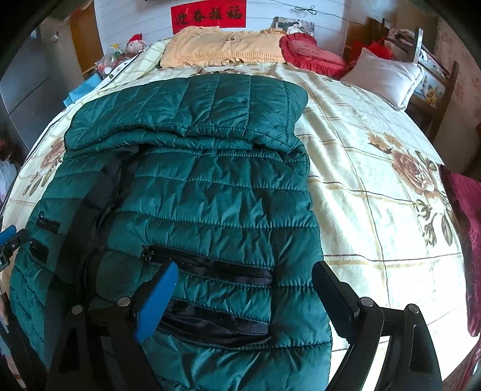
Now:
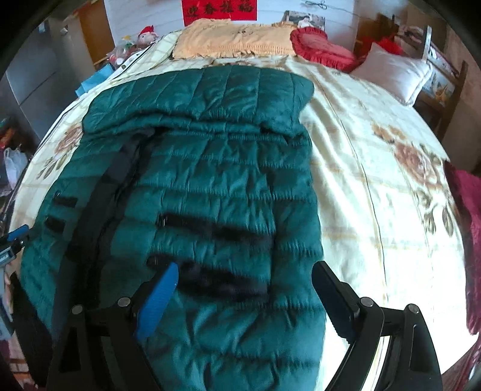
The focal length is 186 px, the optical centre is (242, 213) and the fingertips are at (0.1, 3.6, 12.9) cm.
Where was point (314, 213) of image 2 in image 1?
[316, 242]
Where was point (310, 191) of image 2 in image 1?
[311, 216]
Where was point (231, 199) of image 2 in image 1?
[224, 229]
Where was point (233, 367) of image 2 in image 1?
out of view
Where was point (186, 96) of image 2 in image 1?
[171, 109]
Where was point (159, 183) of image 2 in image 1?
[143, 211]
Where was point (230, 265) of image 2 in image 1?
[225, 305]
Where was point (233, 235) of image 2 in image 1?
[227, 270]
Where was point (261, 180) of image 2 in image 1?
[256, 206]
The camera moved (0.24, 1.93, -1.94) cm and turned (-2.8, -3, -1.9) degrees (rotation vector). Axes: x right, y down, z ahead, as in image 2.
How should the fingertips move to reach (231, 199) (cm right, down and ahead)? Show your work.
Same point in image 1: (224, 229)
Lens distortion: small
Corrected for the turn = (224, 229) rotated by (2.8, 3, 1.9) degrees = (233, 219)
Disparity in y = 219 − 199 = 20 px
Pixels from centre = 219 − 213 = 6 px
Depth = (focal length × move down − pixels from centre × move ahead) ÷ disparity = (186 × 1.93 − 6 × (-1.94)) ÷ 20 = (358.98 − (-11.64)) ÷ 20 = 370.62 ÷ 20 = 18.5 cm
Right of the camera = (x − centre x) × depth ÷ focal length = (231 − 242) × 18.5 ÷ 186 = -1.1 cm
Down from the camera = (y − centre y) × depth ÷ focal length = (199 − 213) × 18.5 ÷ 186 = -1.4 cm
Offset = (right, down, depth) − fingertips = (-1.1, -1.4, 18.5) − (0.1, 3.6, 12.9) = (-1.2, -5.0, 5.6) cm
Between the fingers? no
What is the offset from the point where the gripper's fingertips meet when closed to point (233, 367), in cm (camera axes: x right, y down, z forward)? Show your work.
Same point in image 1: out of view, so can't triangulate
Estimated depth ≈ 10.3 cm
Right of the camera ≈ -0.6 cm
Down from the camera ≈ 11.4 cm
Offset = (right, down, depth) − fingertips = (-0.6, 11.4, 10.3) − (0.1, 3.6, 12.9) = (-0.7, 7.8, -2.6) cm
Between the fingers? no
